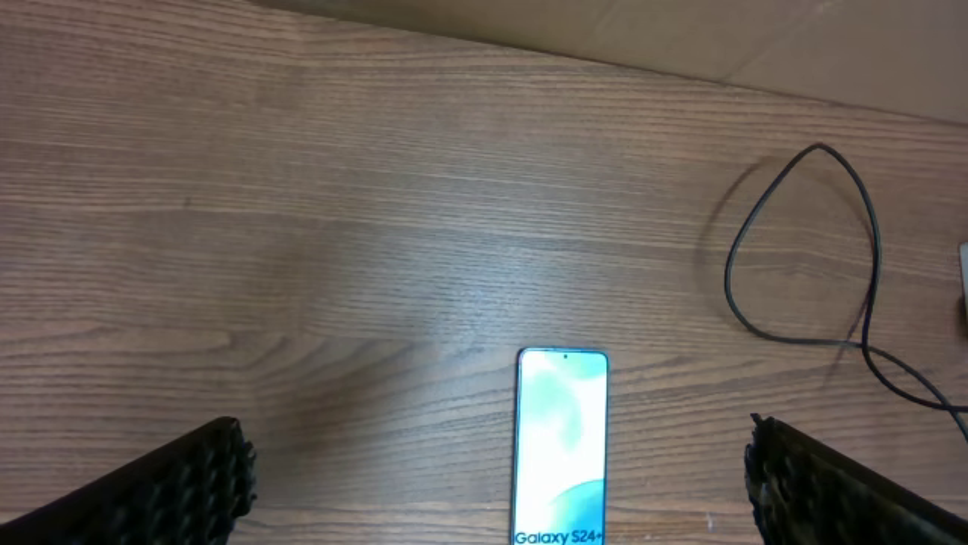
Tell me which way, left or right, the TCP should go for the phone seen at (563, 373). right
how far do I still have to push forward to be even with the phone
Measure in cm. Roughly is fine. 25 cm
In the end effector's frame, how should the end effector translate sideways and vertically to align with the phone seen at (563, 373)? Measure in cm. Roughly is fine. right 6 cm / down 17 cm
